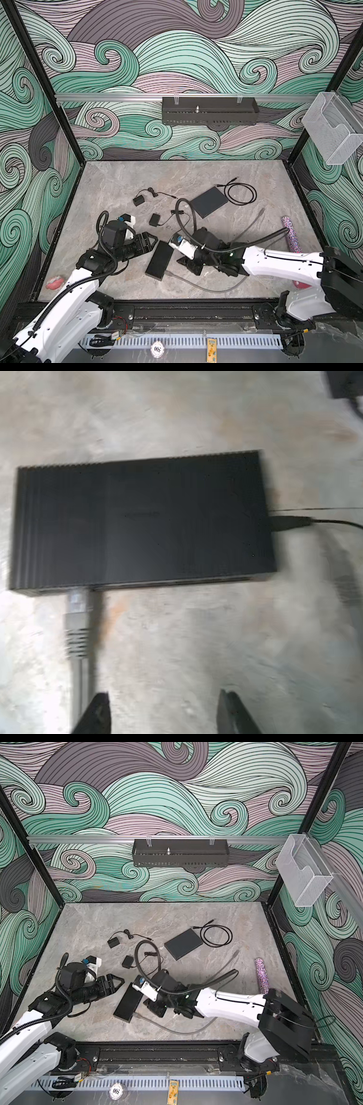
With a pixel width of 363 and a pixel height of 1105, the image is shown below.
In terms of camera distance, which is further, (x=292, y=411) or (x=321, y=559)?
(x=292, y=411)

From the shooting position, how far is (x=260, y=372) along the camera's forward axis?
22.5 centimetres

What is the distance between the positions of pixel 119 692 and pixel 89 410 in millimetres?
171

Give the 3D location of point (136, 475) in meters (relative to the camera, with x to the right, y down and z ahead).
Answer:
(-0.026, -0.042, 0.181)

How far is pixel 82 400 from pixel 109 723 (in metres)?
0.197

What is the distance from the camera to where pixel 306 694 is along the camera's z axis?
0.183 m

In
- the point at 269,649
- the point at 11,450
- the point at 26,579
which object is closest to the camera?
the point at 26,579

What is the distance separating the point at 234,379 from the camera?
223mm

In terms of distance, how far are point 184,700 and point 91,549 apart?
0.090 m

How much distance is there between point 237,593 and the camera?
0.634 ft

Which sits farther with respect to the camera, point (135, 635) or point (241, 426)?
point (241, 426)

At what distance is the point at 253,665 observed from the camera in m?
0.185

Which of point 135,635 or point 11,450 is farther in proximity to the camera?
point 11,450

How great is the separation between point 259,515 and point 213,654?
0.076m

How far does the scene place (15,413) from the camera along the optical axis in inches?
8.49

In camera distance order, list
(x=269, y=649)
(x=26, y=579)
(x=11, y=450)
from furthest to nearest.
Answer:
(x=11, y=450)
(x=269, y=649)
(x=26, y=579)

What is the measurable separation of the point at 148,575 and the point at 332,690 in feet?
0.371

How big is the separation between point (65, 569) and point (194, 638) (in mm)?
80

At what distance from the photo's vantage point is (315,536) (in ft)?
0.659

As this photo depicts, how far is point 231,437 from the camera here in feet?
0.701

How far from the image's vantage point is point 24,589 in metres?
0.166

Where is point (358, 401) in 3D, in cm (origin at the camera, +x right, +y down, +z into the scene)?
(11.7, -9.5, 21.5)

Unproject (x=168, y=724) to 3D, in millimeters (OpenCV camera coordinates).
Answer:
(-7, 84, 178)
